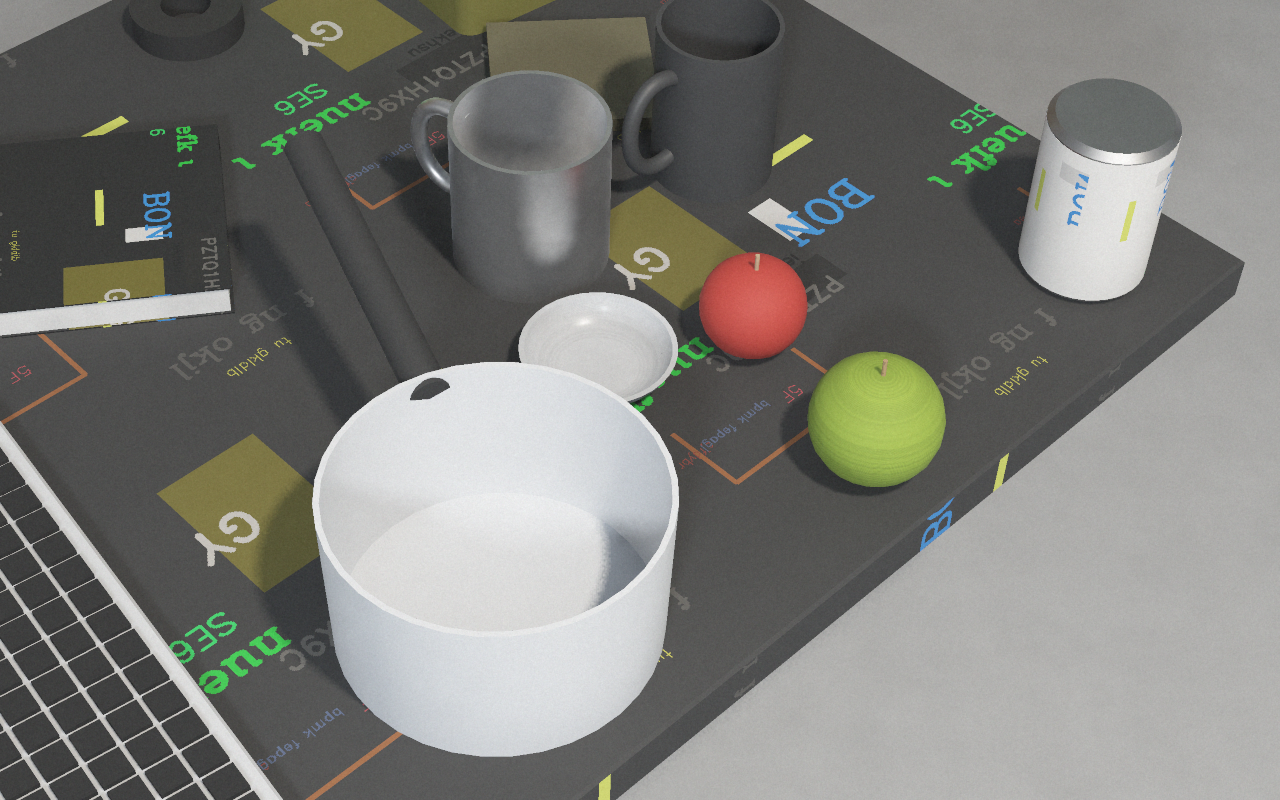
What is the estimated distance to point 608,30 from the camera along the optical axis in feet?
4.587

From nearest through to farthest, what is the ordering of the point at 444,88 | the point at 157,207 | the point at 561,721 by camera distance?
the point at 561,721, the point at 157,207, the point at 444,88

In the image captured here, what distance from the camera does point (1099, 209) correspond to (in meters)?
1.193

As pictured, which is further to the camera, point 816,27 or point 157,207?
point 816,27

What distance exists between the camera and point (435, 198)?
129.4 cm

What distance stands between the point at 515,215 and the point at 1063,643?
0.860 m

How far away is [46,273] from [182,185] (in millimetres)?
101

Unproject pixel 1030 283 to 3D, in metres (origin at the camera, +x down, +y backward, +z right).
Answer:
(-0.068, -1.257, 0.226)

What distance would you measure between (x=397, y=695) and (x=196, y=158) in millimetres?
422

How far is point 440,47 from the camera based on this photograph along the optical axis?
1.396 m

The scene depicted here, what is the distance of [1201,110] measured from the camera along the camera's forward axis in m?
2.378

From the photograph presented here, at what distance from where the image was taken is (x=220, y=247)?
122.9 cm

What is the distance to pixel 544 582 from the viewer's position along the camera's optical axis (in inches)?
42.82

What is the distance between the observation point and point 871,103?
1369 millimetres

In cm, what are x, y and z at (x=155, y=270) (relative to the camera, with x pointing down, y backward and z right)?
(-7.3, -121.4, -27.1)

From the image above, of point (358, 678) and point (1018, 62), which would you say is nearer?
point (358, 678)

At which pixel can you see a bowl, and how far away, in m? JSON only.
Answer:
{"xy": [603, 342], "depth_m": 1.208}

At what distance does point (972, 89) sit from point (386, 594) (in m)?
1.469
